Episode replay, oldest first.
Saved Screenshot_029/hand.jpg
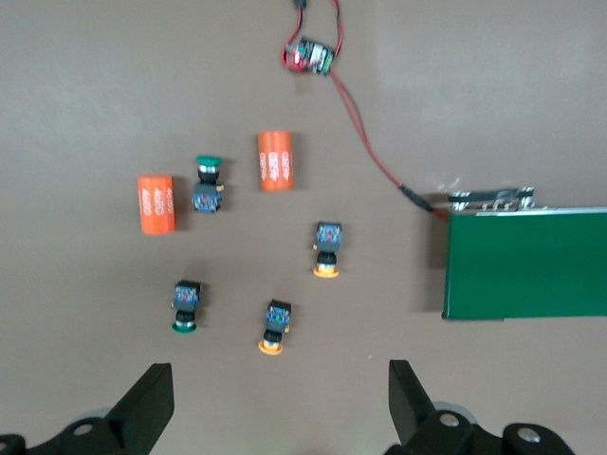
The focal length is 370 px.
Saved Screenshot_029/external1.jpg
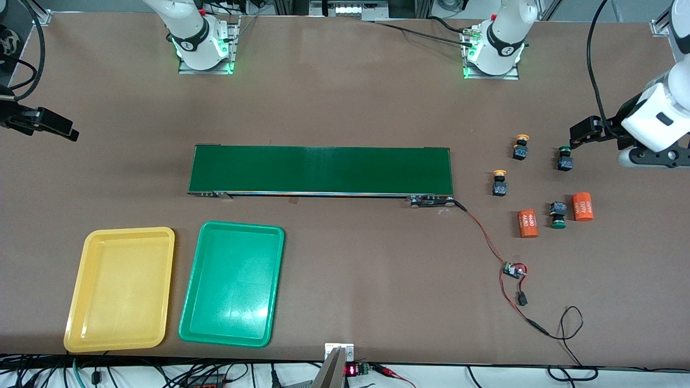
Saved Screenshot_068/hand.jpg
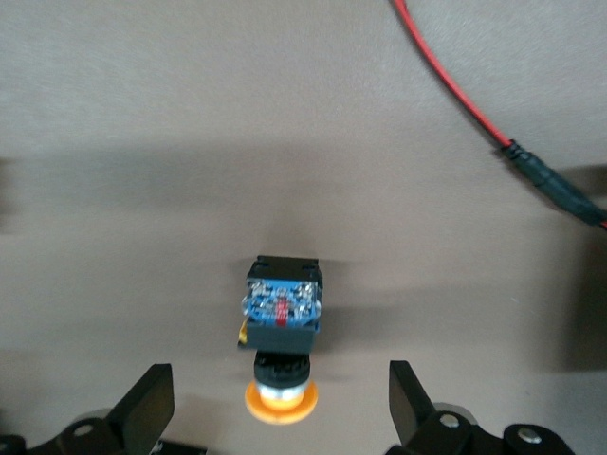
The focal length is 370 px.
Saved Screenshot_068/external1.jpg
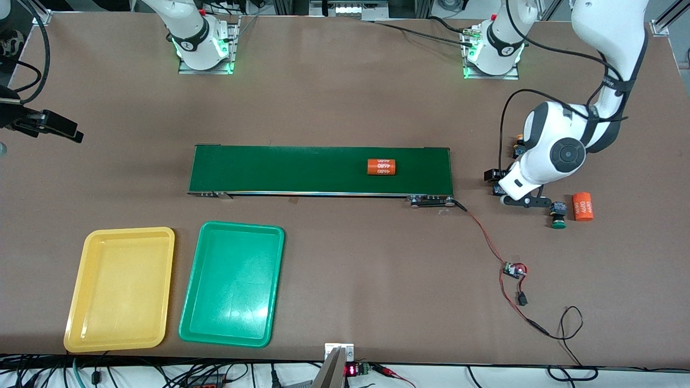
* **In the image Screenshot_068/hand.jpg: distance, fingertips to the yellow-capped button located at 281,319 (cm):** 2.2
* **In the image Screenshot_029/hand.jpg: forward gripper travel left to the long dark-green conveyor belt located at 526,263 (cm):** 32.2
